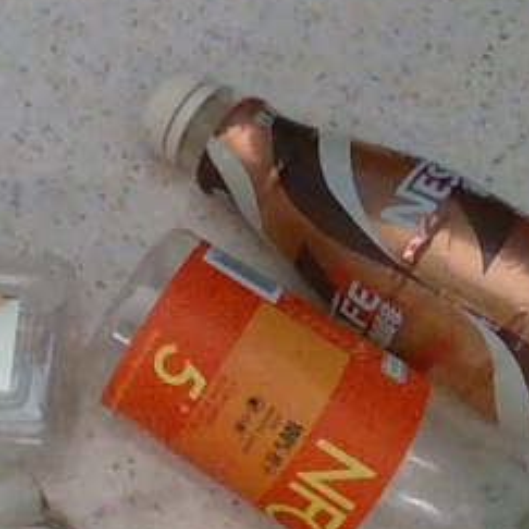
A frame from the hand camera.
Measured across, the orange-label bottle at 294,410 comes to 5.3 cm.
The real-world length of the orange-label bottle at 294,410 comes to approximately 7.4 cm.
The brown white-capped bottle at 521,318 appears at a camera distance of 22.9 cm.
